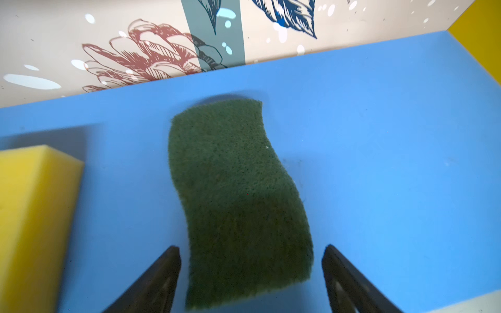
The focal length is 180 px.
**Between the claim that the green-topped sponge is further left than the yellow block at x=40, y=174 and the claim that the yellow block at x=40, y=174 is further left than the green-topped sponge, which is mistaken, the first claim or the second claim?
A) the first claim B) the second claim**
A)

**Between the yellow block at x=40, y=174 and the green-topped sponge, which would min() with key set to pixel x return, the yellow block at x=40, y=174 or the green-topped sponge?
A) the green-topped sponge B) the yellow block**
B)

